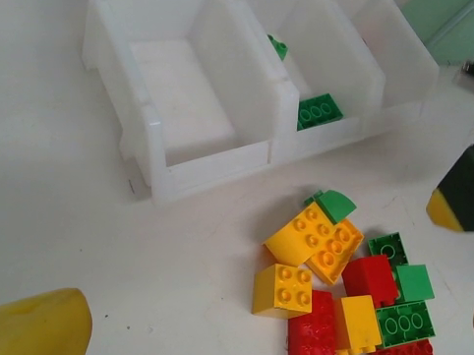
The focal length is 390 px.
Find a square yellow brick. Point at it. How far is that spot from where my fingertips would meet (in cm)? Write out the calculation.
Where the fingertips would meet: at (281, 307), depth ~ 9.4 cm
Square yellow brick: at (292, 245), depth ~ 30.4 cm
Ahead = object depth - fingertip depth = 30.4 - 9.4 = 21.0 cm
Right of the fingertips ~ 1.2 cm
Down from the fingertips ~ 2.9 cm
Distance = sqrt(ahead**2 + right**2 + down**2) = sqrt(21.0**2 + 1.2**2 + 2.9**2) = 21.2 cm
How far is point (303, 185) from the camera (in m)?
0.38
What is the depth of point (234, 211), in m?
0.33
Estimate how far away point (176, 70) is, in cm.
36.9
